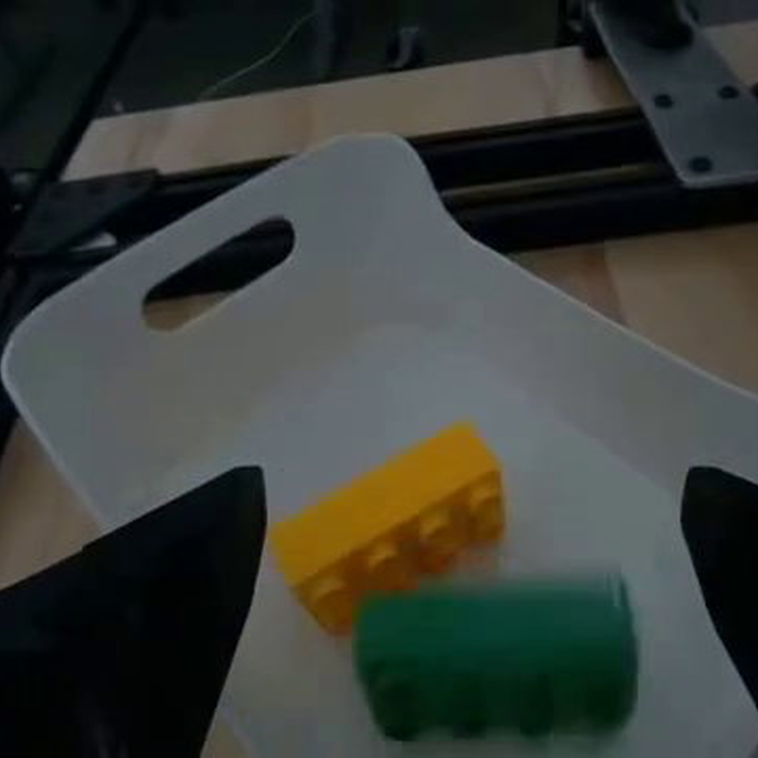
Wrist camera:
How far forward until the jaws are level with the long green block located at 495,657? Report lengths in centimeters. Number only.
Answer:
1.7
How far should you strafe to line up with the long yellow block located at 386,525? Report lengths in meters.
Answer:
left 0.020
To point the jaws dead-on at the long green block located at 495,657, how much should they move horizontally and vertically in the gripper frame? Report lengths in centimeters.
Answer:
right 0.5 and down 4.6
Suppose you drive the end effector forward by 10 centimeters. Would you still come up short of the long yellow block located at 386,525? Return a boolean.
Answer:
false
